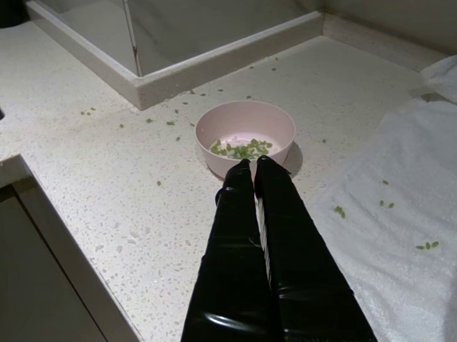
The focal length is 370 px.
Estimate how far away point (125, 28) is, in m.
0.503
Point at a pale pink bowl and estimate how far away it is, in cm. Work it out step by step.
Location: (245, 120)
Endpoints: (200, 145), (295, 125)
Apparent size = sqrt((295 - 200)^2 + (145 - 125)^2) = 97 px
Real size ≈ 12.0 cm
Depth = focal length * real size / apparent size = 370 * 12.0 / 97 = 45.8 cm
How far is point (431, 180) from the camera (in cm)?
42.9
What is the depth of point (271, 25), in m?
0.661
